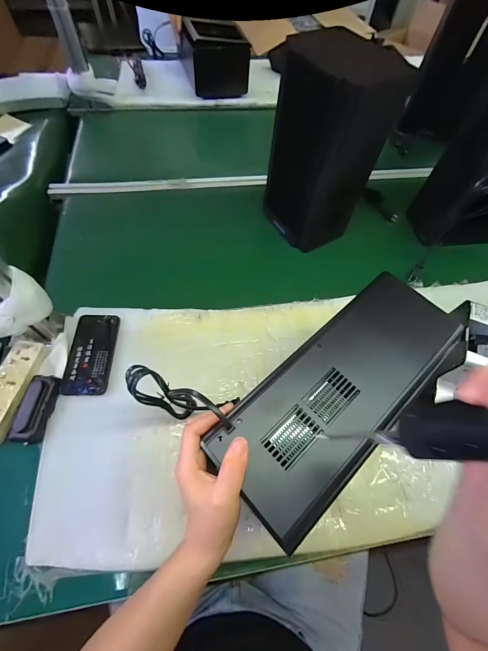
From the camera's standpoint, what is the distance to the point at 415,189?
30.34 inches

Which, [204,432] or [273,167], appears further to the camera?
[273,167]

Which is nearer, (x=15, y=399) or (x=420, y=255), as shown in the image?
(x=15, y=399)

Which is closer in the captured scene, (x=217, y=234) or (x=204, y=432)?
(x=204, y=432)

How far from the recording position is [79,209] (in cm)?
72.5

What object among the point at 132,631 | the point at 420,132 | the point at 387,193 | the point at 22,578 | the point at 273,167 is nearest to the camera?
the point at 132,631

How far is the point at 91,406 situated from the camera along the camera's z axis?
1.596 ft

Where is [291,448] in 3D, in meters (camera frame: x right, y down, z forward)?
(0.049, 0.128, 0.308)

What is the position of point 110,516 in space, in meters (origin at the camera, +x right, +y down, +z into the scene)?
(-0.195, 0.280, 0.433)

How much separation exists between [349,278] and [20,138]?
1.065 m

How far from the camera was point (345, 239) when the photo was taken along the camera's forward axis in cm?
77.7

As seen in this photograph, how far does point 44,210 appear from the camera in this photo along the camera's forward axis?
79.7cm

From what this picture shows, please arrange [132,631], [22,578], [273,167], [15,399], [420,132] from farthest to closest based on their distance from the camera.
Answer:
1. [420,132]
2. [273,167]
3. [15,399]
4. [22,578]
5. [132,631]

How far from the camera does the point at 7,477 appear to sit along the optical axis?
1.480 feet

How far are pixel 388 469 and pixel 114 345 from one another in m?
0.522

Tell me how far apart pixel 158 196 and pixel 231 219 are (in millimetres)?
208

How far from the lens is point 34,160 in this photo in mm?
855

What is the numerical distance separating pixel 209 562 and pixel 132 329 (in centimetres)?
40.4

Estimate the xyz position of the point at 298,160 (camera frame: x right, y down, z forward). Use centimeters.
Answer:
(11.3, -33.8, 60.7)

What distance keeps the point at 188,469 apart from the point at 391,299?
0.334m

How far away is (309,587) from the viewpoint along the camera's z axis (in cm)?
48.2

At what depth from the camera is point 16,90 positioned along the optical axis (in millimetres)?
1042

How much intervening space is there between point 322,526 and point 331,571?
0.385 ft
